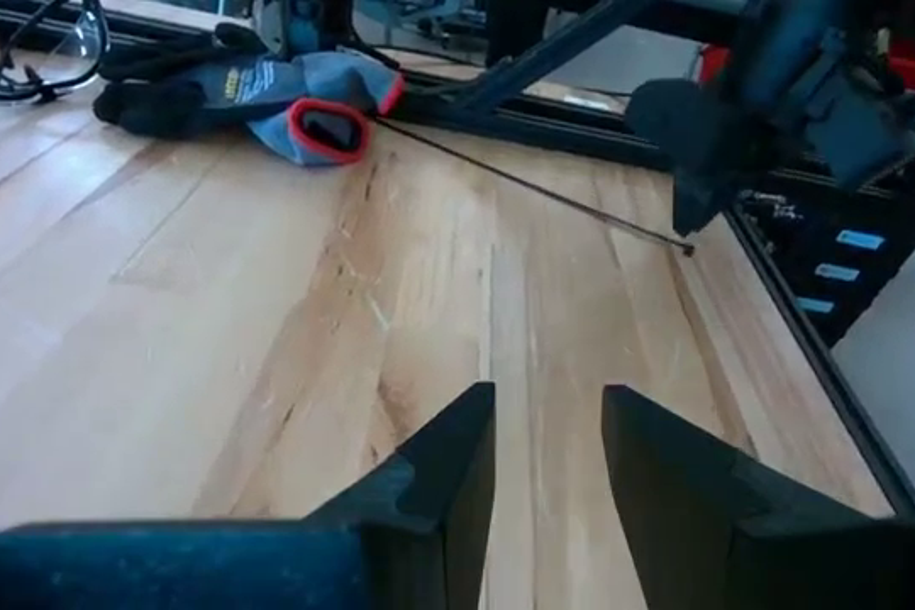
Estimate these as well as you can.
* **fingertip plane to the glove at (300, 102):** 287 mm
* **fingertip plane to the thin black ziptie at (531, 187):** 349 mm
* **fingers-to-glove at (300, 102) vertical offset, tool frame:** up 61 mm
* **the glove at (300, 102) offset left or right of the fingertips:** left 143 mm
